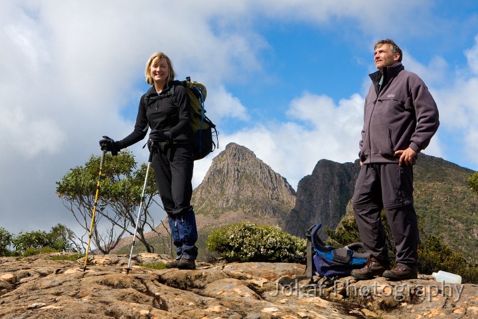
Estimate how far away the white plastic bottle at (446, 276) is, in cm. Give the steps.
Opposite edges: (431, 274), (462, 280)
True span ≈ 40.4 cm
Span in pixels = √((462 - 431)² + (280 - 274)²) = 32 px
Focal length ≈ 420 px
Distance = focal length × true span / span in pixels = 420 × 40.4 / 32 = 530.2 cm
